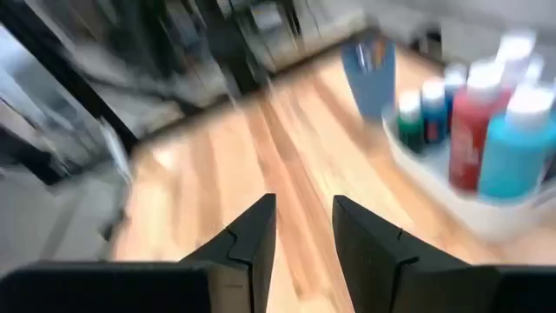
the cup at column 369, row 70 offset from gripper (L/R): right: 12.8 centimeters
wrist-cam vertical offset from the gripper's centerline to the cup at column 369, row 70: up: 2.9 centimeters
